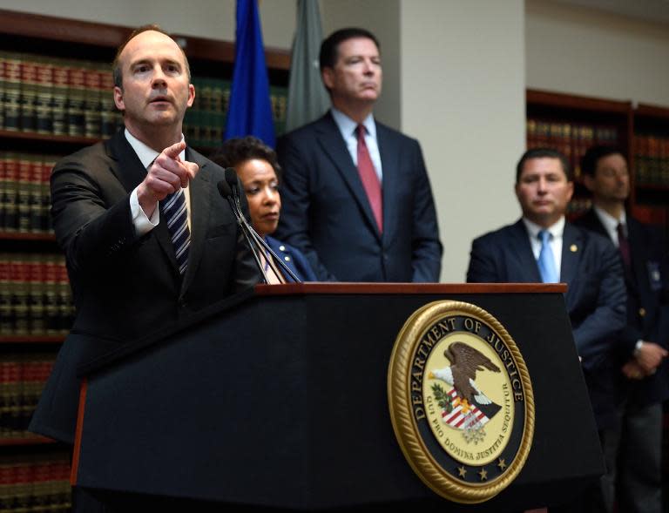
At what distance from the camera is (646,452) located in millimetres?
3916

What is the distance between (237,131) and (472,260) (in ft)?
3.50

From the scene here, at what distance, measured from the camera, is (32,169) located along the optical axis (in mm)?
3916

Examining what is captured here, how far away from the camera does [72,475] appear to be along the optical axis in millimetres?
1517

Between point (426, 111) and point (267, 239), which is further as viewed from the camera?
point (426, 111)

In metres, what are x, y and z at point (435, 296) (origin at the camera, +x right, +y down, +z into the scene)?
(0.15, 0.06, 1.41)

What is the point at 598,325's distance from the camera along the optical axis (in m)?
3.39

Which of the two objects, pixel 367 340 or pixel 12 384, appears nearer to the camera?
pixel 367 340

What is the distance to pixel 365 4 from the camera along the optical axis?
4535 millimetres

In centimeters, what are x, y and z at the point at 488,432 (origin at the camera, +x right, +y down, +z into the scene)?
(22, 26, 139)

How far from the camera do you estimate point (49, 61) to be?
3949 mm

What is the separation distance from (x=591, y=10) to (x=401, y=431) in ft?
17.0

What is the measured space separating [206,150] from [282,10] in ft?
3.54

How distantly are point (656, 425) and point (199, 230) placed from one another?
276 centimetres

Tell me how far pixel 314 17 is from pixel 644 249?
5.72 feet

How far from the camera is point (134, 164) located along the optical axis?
184 cm

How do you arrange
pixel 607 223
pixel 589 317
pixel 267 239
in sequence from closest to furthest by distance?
pixel 267 239
pixel 589 317
pixel 607 223

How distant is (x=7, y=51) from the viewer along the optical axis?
155 inches

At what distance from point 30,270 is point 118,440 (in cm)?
263

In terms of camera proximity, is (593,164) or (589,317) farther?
(593,164)

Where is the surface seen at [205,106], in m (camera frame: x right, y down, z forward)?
(-0.57, -0.66, 4.20)

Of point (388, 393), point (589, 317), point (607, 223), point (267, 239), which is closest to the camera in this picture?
point (388, 393)

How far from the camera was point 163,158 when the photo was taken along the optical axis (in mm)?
1472
